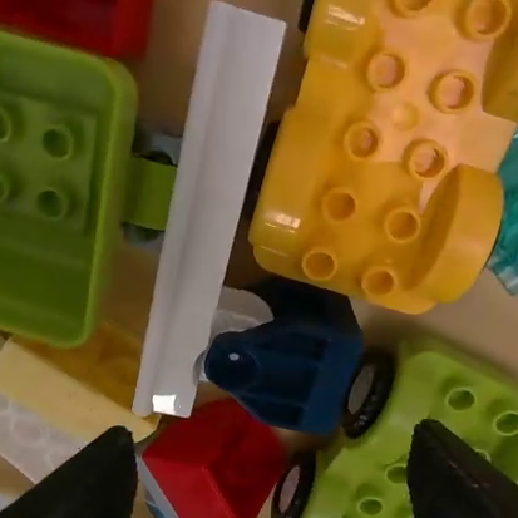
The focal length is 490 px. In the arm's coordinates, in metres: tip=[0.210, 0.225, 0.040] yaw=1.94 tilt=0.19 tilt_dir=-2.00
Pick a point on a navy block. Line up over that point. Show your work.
Navy block: at (292, 361)
Going straight down, the gripper lands at: (291, 361)
Error right in the picture ≈ 0.000 m
Error up in the picture ≈ 0.000 m
Picture right, in the arm's axes = (cos(yaw), sin(yaw)) = (cos(1.94), sin(1.94)) = (-0.361, 0.933)
Picture up, in the arm's axes = (-sin(yaw), cos(yaw)) = (-0.933, -0.361)
Move = error right × picture right + error up × picture up = 0.000 × (-0.361, 0.933) + 0.000 × (-0.933, -0.361) = (0.000, 0.000) m
Goal = tip + move = (0.210, 0.225) + (0.000, 0.000) = (0.210, 0.225) m
Length of the move = √(0.000² + 0.000²) = 0.000 m
Already lined up (within 0.02 m)? 0.000 < 0.02, so yes
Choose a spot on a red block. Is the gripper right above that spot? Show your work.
Red block: at (218, 467)
Going straight down, the gripper lands at: (291, 361)
Error right in the picture ≈ -0.026 m
Error up in the picture ≈ -0.047 m
Picture right, in the arm's axes = (cos(yaw), sin(yaw)) = (cos(1.94), sin(1.94)) = (-0.361, 0.933)
Picture up, in the arm's axes = (-sin(yaw), cos(yaw)) = (-0.933, -0.361)
Move = error right × picture right + error up × picture up = -0.026 × (-0.361, 0.933) + (-0.047) × (-0.933, -0.361) = (0.053, -0.007) m
Goal = tip + move = (0.210, 0.225) + (0.053, -0.007) = (0.263, 0.218) m
Length of the move = √(0.053² + (-0.007)²) = 0.053 m
Lined up (within 0.02 m)? 0.053 ≥ 0.02, so no
